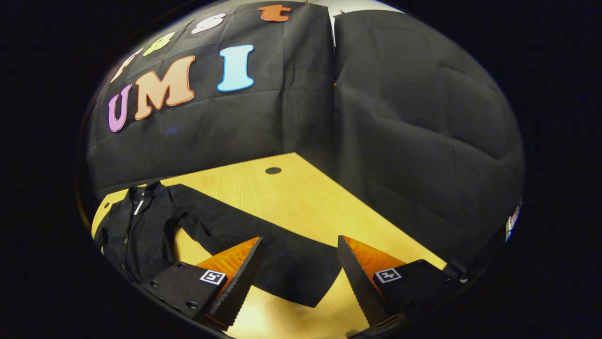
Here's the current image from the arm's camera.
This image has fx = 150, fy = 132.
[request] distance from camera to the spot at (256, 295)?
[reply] 0.130 m
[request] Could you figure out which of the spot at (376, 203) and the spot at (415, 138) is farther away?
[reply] the spot at (376, 203)
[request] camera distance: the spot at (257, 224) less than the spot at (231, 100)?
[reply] yes
